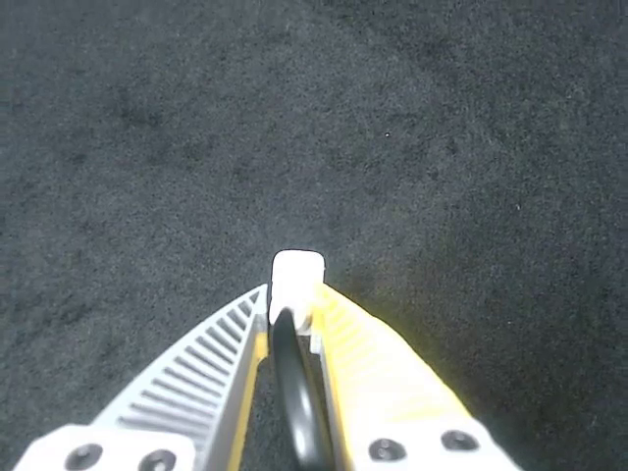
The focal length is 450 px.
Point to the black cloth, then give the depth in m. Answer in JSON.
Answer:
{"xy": [412, 118], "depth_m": 0.187}

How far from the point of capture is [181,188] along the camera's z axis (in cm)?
17.8

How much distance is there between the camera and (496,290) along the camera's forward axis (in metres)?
0.176

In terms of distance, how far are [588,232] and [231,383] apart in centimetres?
16.2

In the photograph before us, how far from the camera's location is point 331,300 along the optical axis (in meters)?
0.123

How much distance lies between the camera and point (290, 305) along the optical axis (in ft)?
0.414

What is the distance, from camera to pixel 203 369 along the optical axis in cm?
9.4

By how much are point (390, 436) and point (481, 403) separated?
0.109 m

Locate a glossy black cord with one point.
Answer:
(295, 393)

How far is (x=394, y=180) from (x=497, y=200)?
0.139 ft

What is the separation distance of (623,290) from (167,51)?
0.210 metres

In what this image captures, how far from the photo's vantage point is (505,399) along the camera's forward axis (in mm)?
168

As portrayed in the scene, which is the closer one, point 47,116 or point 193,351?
point 193,351

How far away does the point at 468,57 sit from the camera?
19.4 centimetres

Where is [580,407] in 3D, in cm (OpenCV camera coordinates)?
(10.5, 6.7, 16.9)

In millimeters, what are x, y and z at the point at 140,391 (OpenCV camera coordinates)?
(-32, 31, 87)

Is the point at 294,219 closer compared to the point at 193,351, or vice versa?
the point at 193,351

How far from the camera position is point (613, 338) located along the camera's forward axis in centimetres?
17.4

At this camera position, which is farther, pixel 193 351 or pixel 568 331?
pixel 568 331

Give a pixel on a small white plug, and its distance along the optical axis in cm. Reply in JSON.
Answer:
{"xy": [296, 276], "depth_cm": 13.0}
